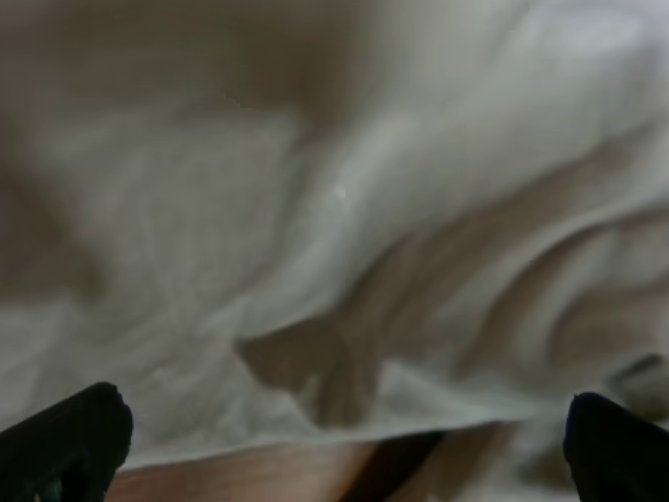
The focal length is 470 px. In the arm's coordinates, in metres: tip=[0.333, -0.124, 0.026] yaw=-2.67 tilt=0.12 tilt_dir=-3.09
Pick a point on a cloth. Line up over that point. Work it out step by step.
Cloth: at (353, 212)
Going straight down, the gripper lands at: (329, 302)
Gap right in the image ≈ 0.006 m
Gap up in the image ≈ 0.028 m
Image right, in the arm's axes = (cos(yaw), sin(yaw)) = (cos(-2.67), sin(-2.67)) = (-0.891, -0.454)
Image up, in the arm's axes = (-sin(yaw), cos(yaw)) = (0.454, -0.891)
Move = gap right · image right + gap up · image up = 0.006 · (-0.891, -0.454) + 0.028 · (0.454, -0.891) = (0.007, -0.028) m
Target = tip + move = (0.333, -0.124) + (0.007, -0.028) = (0.340, -0.152) m
Distance to move = √(0.007² + (-0.028)²) = 0.029 m
Lined up before the move (within 0.02 m)? 0.029 ≥ 0.02, so no
